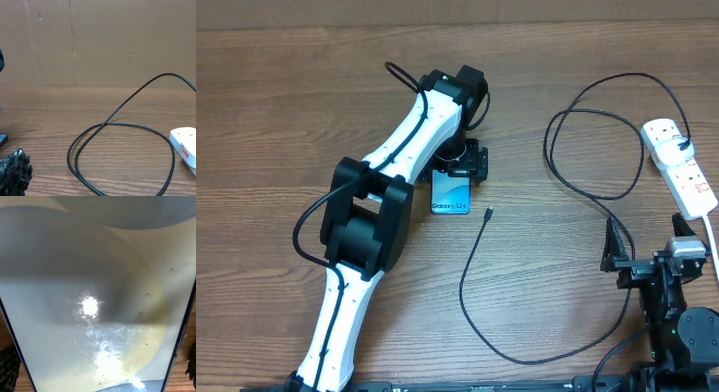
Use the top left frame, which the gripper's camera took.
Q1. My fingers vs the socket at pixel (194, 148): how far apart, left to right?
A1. 0.115 m to the right

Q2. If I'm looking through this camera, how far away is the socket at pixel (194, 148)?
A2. 0.291 m

